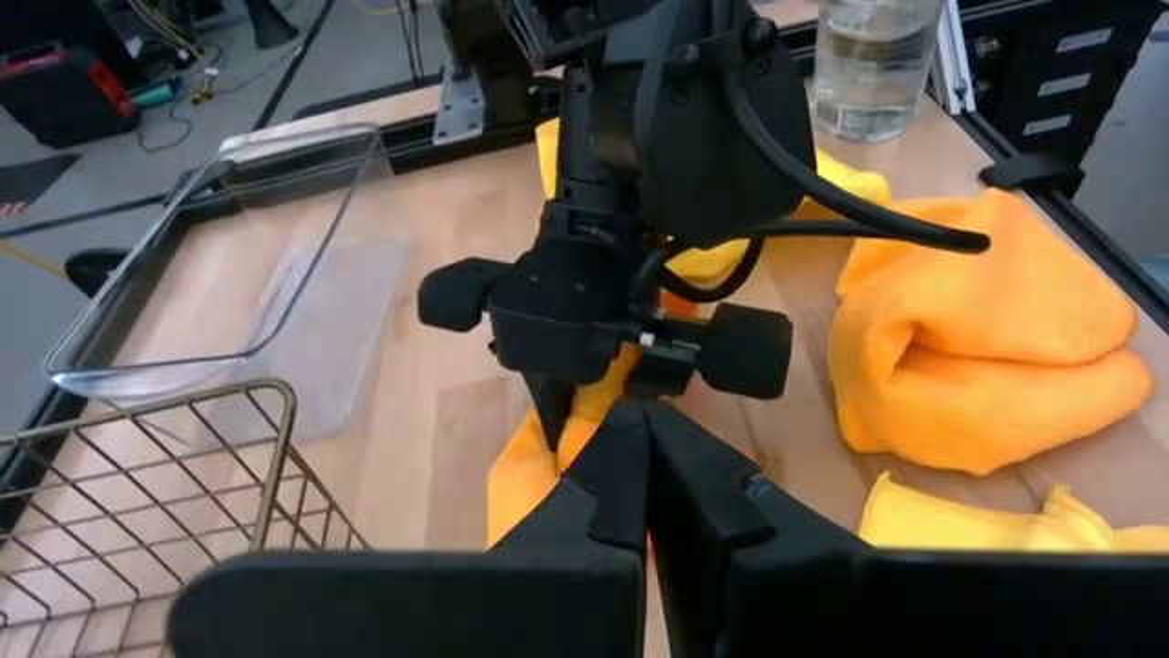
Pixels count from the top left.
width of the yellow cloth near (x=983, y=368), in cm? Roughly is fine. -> 16
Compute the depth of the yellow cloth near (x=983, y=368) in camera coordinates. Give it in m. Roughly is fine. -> 0.30
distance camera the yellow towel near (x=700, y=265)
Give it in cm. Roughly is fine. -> 41
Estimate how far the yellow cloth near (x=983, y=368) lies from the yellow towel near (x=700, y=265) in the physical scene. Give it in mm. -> 176
